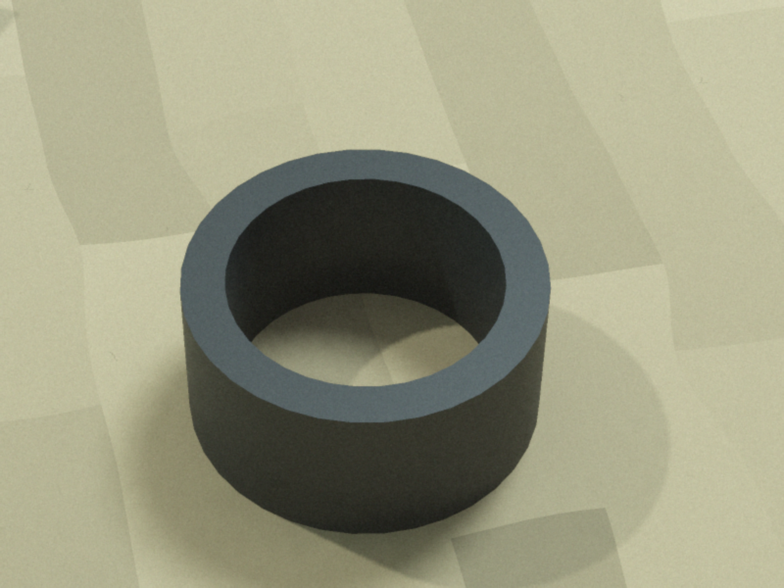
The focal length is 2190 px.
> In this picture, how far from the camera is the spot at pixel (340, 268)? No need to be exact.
25 inches
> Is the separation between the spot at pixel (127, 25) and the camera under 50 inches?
yes
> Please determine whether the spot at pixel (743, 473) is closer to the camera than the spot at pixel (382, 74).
yes
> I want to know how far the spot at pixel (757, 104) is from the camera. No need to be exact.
28 inches
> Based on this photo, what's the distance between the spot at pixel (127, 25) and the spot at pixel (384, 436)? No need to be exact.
9 inches
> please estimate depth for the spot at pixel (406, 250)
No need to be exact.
25 inches
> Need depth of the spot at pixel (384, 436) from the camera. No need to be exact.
22 inches
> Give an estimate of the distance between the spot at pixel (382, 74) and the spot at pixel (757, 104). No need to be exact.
5 inches
